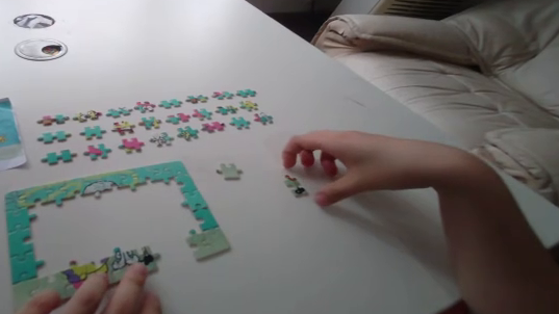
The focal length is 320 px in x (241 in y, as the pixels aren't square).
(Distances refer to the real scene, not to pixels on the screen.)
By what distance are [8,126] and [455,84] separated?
5.483 feet

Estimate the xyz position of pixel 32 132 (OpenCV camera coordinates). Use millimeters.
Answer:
(-228, -20, 258)

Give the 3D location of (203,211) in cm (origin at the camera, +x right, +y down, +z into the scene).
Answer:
(-6.4, 6.1, 28.9)

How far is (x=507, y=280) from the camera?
31.6cm

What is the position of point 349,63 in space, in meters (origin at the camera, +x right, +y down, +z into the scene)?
(0.295, -0.526, 1.455)

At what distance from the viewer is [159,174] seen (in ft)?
0.949

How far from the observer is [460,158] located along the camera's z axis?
0.955 ft

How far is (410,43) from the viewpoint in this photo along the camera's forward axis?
154.2cm

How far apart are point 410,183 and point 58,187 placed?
0.880ft

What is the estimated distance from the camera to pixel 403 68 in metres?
1.522

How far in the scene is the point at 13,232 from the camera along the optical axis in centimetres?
21.2

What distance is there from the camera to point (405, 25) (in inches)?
60.15

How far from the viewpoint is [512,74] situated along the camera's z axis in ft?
5.797

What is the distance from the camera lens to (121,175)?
27.2 centimetres
